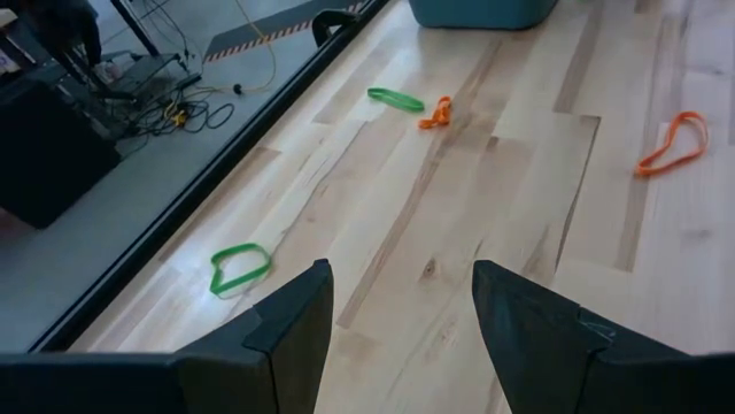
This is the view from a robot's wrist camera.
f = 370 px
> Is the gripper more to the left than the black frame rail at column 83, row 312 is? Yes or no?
No.
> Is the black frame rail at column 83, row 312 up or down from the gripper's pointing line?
Down.
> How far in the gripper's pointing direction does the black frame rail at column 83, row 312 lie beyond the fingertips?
Approximately 0.19 meters.
